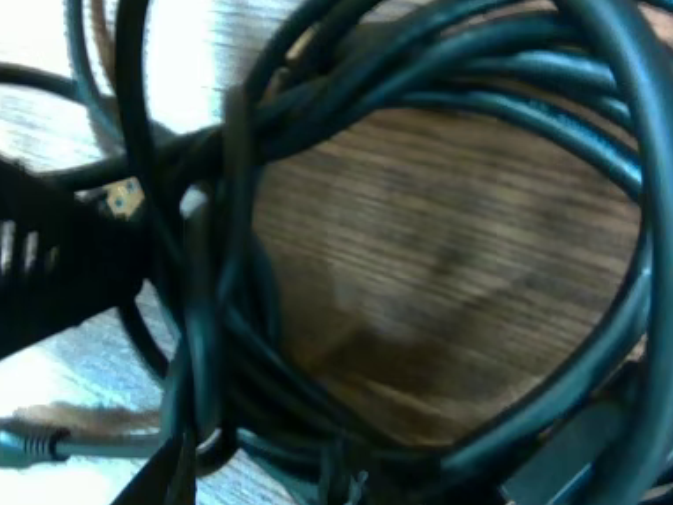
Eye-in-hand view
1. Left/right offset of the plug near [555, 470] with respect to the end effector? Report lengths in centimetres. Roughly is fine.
right 5 cm
